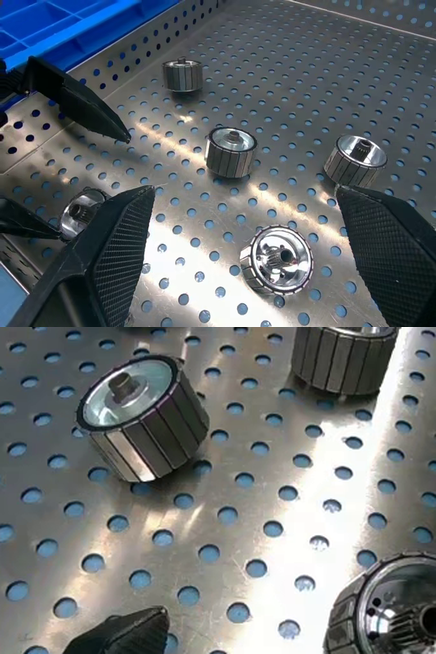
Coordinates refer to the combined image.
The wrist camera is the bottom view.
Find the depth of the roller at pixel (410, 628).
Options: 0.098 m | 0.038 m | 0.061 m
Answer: 0.098 m
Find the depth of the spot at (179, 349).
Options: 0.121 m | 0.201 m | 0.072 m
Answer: 0.201 m
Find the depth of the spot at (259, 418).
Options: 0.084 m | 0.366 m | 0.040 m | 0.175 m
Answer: 0.175 m
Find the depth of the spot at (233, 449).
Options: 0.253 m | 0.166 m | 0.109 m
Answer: 0.166 m
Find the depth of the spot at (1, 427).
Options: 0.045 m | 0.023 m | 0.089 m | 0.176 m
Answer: 0.176 m
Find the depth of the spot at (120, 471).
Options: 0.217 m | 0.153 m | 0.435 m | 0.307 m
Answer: 0.153 m
